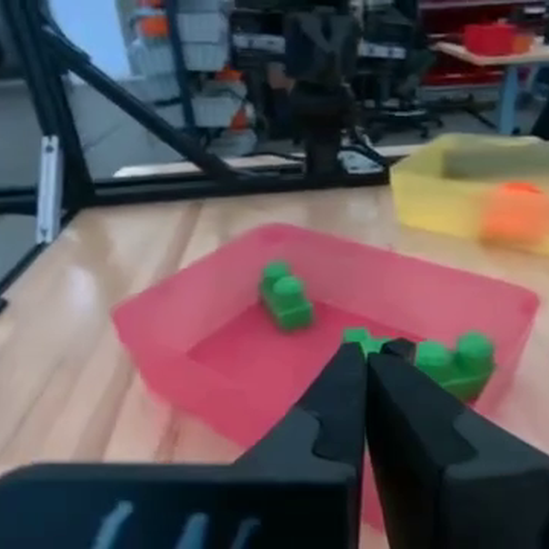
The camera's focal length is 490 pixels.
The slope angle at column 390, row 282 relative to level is 84 deg.
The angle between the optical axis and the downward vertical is 60 deg.
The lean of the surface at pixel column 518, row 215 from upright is 4 deg.
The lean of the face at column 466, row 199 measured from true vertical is 3 deg.
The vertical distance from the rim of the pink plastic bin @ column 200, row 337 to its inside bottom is 6.4 centimeters.
